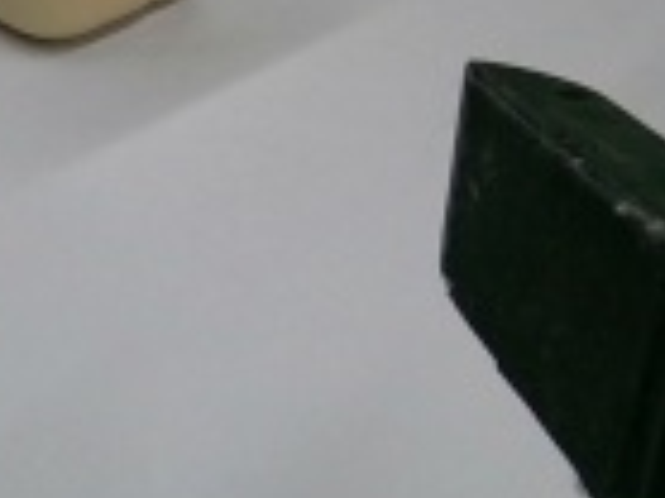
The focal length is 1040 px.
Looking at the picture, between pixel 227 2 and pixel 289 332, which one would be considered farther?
pixel 227 2

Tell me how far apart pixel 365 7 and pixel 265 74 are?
66 mm

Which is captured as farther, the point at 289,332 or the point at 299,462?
the point at 289,332

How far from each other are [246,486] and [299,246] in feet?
0.256

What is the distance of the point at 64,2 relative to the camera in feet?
1.060

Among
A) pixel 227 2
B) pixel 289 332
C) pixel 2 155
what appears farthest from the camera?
pixel 227 2

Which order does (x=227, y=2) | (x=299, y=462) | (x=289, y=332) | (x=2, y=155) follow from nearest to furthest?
(x=299, y=462), (x=289, y=332), (x=2, y=155), (x=227, y=2)

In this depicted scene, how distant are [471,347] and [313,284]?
0.040 metres

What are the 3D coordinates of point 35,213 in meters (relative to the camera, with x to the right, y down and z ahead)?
(-0.080, -0.009, 0.274)

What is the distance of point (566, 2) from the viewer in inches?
16.18

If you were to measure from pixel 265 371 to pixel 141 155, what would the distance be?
8.7 centimetres

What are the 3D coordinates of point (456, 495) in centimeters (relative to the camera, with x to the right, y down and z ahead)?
(2.4, 5.0, 23.0)

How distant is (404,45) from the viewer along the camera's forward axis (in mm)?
370

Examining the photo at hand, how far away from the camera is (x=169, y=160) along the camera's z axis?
0.302 metres

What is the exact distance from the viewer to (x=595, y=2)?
0.414m

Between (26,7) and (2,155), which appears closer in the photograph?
(2,155)

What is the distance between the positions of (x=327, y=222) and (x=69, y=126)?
84 millimetres

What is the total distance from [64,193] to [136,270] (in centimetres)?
3.7

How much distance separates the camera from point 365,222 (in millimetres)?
294

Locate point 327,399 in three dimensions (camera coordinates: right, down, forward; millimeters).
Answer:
(-2, 33, 243)

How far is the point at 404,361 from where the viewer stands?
0.842 ft

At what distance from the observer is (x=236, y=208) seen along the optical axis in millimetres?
290

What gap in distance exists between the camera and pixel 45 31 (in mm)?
330
